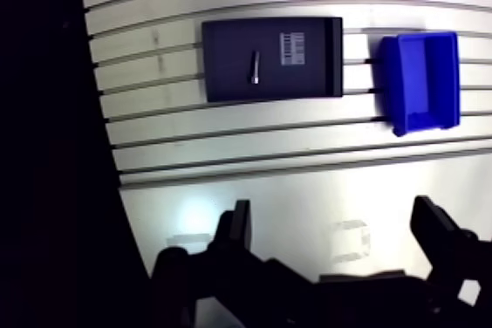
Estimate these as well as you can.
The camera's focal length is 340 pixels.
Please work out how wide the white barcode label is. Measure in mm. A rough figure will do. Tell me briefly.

About 36 mm.

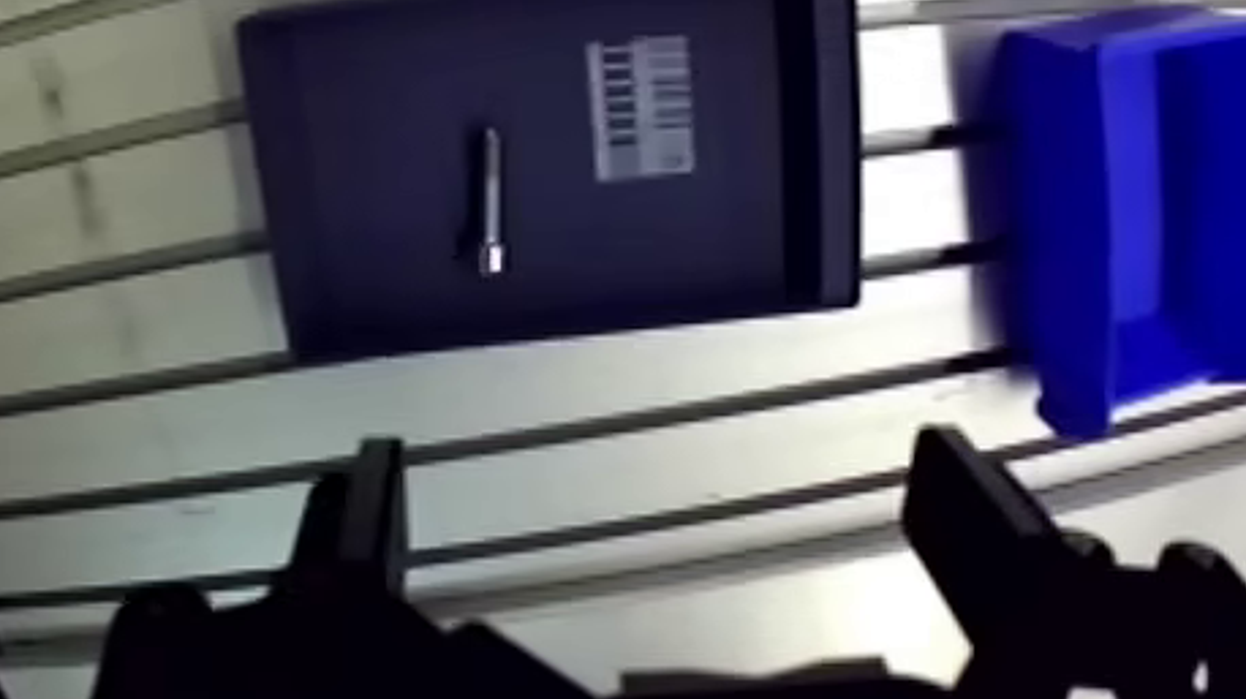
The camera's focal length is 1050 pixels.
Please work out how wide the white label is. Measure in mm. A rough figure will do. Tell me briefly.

About 36 mm.

